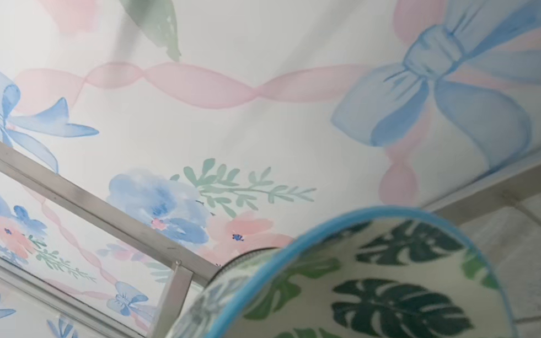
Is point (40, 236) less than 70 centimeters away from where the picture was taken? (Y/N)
Y
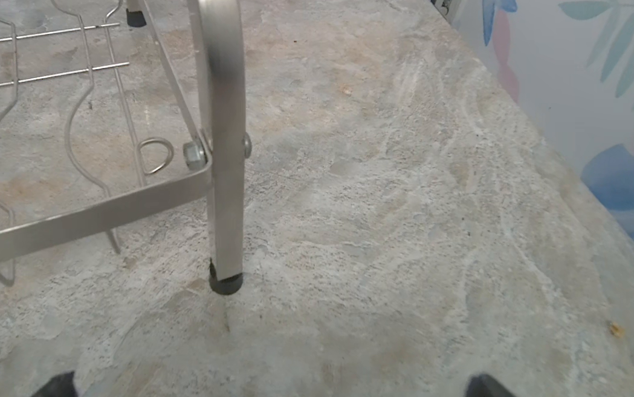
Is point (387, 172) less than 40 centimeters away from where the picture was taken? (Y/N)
Y
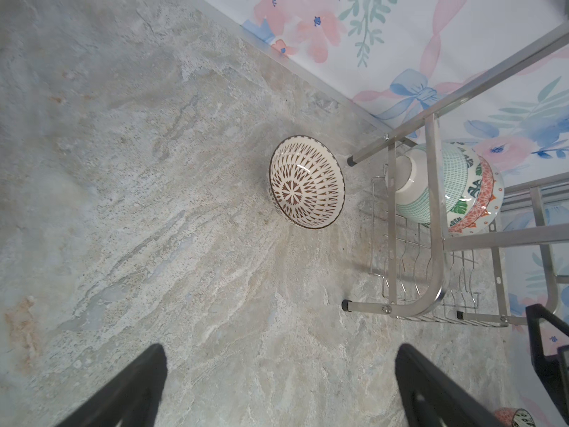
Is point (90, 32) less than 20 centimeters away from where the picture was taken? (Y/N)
N
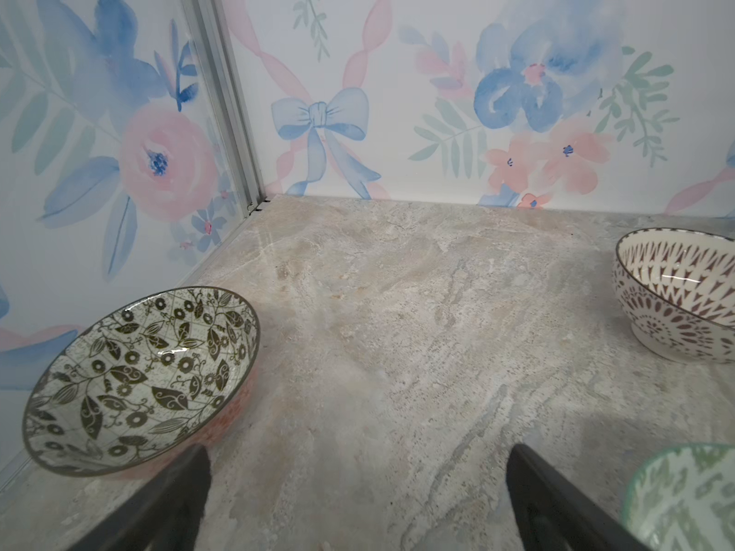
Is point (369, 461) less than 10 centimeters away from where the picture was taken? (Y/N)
N
